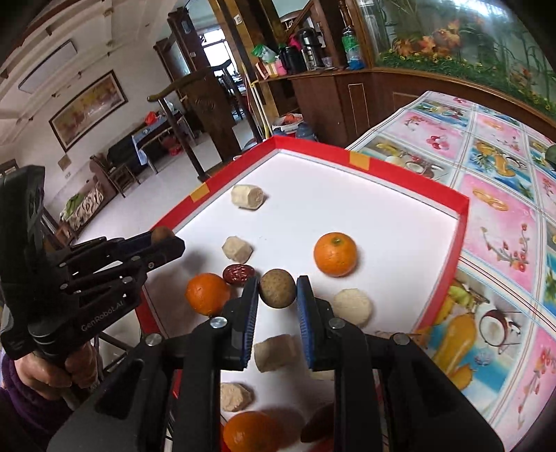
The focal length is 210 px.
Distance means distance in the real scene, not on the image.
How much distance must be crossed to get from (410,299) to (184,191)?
7.798 ft

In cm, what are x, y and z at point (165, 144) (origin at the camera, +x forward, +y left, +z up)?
(332.8, 201.2, 154.6)

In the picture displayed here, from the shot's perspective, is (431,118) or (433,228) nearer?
(433,228)

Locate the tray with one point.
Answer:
[365,154]

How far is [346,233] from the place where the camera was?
179 millimetres

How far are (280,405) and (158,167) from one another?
3.910m

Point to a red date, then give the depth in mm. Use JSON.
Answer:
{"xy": [238, 273], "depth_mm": 161}

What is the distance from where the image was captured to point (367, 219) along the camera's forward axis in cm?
18.2

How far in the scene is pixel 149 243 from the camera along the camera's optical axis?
168 millimetres

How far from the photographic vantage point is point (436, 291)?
0.379 ft

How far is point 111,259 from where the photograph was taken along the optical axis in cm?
14.6

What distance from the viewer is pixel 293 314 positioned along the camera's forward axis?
0.474 ft

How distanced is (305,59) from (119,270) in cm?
178.5

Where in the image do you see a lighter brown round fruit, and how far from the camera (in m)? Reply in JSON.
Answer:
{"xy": [278, 288], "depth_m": 0.111}

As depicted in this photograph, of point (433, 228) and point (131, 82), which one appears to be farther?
point (131, 82)

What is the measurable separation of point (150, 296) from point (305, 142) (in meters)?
0.256

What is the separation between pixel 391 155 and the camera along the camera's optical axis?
24.3cm

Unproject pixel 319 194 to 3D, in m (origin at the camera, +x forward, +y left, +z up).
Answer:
(0.220, -0.047, 0.037)

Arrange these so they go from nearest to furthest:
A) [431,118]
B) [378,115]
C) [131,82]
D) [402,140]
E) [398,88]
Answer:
1. [402,140]
2. [431,118]
3. [398,88]
4. [378,115]
5. [131,82]

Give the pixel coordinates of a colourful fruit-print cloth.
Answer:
(504,208)

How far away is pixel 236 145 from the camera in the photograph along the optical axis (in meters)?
1.040
